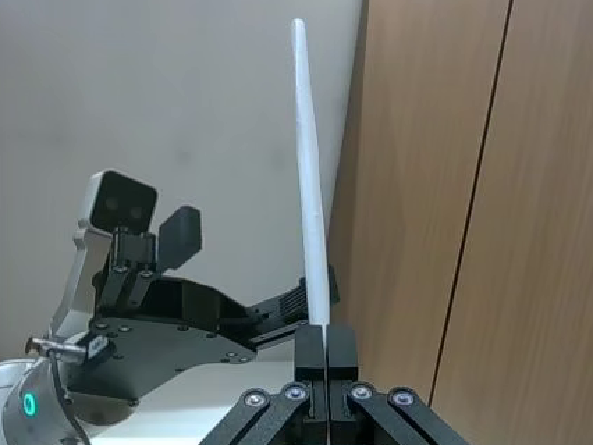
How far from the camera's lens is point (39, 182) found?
77.4 cm

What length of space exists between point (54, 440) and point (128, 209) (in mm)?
155

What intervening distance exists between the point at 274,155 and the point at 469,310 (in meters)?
0.414

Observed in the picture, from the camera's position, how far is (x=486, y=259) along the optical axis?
21.79 inches

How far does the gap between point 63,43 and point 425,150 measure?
499 millimetres

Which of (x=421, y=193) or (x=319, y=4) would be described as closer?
(x=421, y=193)

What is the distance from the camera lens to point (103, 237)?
14.37 inches

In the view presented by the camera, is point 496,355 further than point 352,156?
No

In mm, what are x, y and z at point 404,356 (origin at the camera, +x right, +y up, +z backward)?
(136, -170, -683)

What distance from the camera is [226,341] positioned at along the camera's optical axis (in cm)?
27.3

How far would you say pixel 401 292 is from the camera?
2.281 feet

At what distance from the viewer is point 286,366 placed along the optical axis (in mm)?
922

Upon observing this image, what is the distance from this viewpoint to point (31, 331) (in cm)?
81.7

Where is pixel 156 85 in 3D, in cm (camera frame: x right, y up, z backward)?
(-20.0, 19.5, -79.2)

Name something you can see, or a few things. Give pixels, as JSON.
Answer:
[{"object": "straw", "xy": [312, 178]}]

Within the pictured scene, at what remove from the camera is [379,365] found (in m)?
0.739

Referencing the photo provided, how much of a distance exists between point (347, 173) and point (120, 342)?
0.647 metres

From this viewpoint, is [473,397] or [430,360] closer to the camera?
[473,397]
